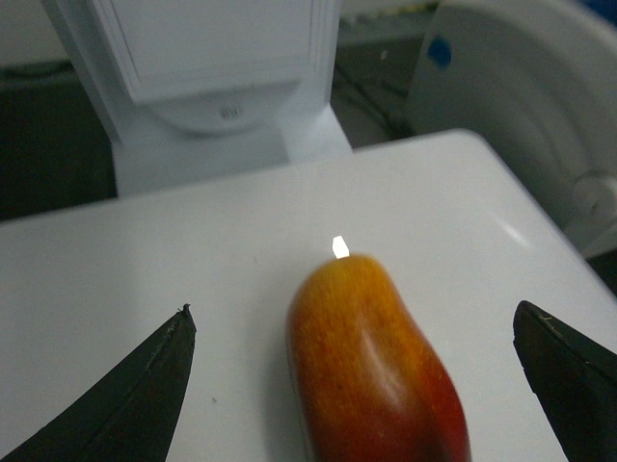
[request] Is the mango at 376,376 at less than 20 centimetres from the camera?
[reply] yes
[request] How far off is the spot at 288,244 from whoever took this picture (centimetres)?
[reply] 23.0 centimetres
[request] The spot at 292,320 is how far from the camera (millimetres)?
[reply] 157 millimetres
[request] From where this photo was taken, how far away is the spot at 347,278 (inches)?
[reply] 6.3 inches
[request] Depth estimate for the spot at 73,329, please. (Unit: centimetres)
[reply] 19.5 centimetres
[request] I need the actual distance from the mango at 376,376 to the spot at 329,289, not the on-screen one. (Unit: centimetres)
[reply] 3.9 centimetres
